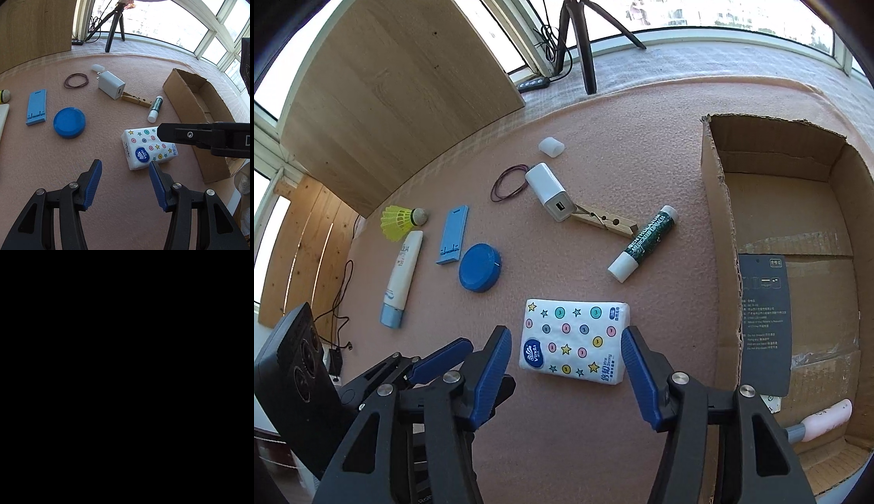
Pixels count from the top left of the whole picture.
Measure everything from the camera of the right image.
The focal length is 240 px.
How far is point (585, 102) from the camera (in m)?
0.27
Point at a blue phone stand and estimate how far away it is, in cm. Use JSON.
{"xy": [453, 234], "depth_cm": 27.4}
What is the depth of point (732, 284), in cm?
10.2
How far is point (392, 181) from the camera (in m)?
0.42
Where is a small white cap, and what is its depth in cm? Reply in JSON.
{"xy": [550, 146], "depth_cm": 24.6}
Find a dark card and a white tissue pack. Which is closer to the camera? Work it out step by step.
Dark card: pixel (766, 322), depth ≈ 11.2 cm
White tissue pack: pixel (574, 341), depth ≈ 15.1 cm
Depths: 11.2 < 15.1
Answer: dark card
